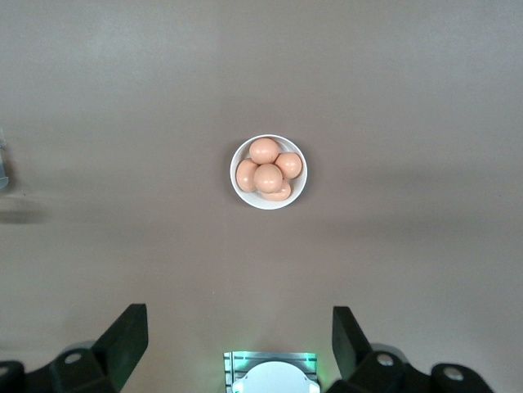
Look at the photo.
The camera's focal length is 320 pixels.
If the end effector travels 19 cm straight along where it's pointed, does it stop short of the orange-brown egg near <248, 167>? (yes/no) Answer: yes
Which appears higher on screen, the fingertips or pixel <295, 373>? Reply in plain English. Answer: The fingertips are higher in the picture.
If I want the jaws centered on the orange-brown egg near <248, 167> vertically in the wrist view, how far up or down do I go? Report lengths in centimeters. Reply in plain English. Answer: A correction of 6.8 cm up.
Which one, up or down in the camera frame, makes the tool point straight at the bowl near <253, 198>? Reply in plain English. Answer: Camera frame says up.
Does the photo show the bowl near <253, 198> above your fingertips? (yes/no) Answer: Yes.
